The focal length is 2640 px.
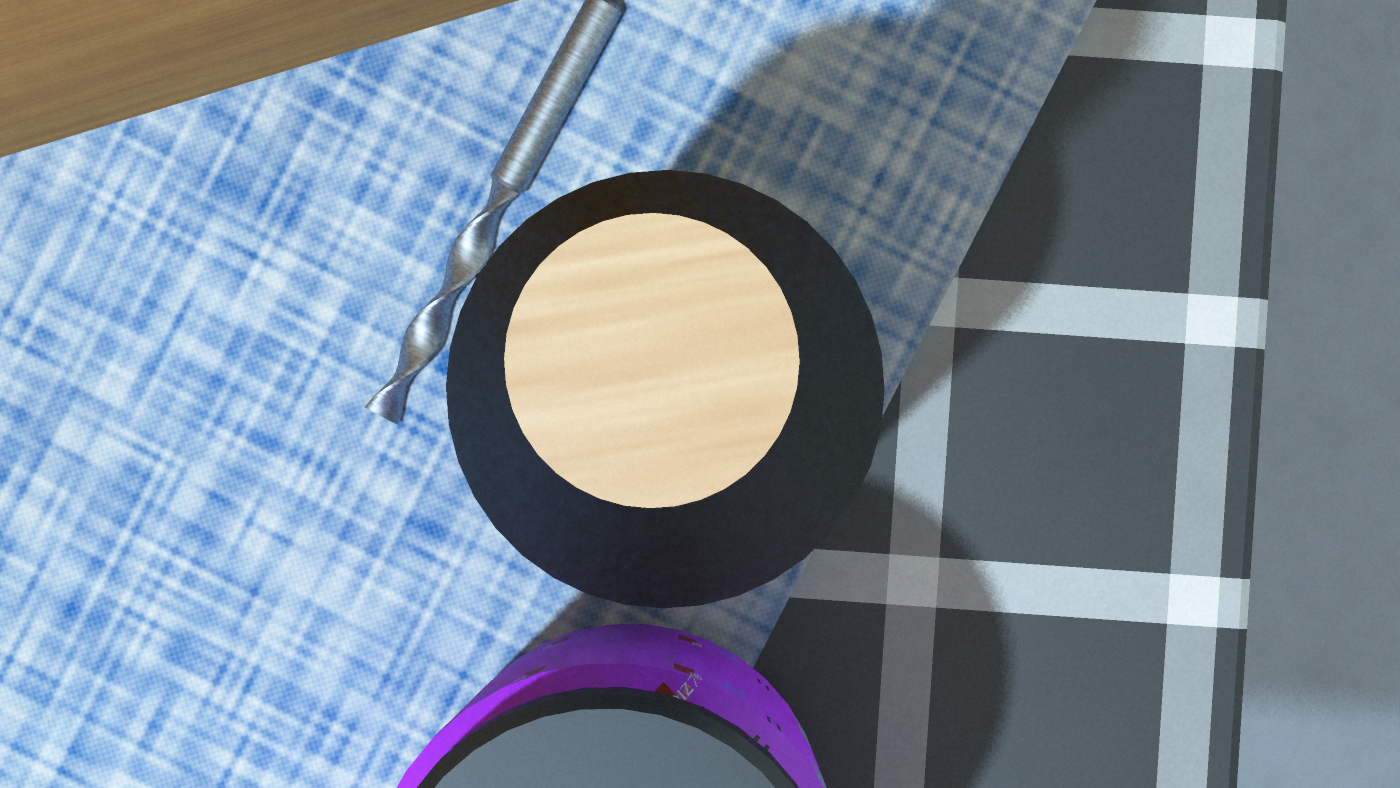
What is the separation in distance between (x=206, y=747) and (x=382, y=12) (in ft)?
0.47

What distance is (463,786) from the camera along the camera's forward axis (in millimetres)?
371

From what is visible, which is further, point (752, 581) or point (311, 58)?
point (311, 58)

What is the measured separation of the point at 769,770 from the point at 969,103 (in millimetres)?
173

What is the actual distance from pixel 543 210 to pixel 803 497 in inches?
2.16

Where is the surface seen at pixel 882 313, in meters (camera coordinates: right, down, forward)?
(0.035, -0.015, 0.500)

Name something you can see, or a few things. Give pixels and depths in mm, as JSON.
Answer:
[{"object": "bottle", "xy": [665, 389], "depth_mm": 268}]

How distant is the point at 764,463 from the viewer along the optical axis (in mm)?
323

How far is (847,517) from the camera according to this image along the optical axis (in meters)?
0.50

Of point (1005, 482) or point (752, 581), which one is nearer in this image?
point (752, 581)

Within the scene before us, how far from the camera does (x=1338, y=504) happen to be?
1434mm

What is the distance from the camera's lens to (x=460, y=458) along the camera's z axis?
0.36 m

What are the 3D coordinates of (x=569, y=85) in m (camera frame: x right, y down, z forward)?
(-0.024, -0.058, 0.494)

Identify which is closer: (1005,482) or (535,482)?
(535,482)

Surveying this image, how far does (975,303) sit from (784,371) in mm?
238

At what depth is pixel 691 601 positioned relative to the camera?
1.176 ft

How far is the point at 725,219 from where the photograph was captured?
0.34m

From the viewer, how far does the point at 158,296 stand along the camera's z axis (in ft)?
1.64
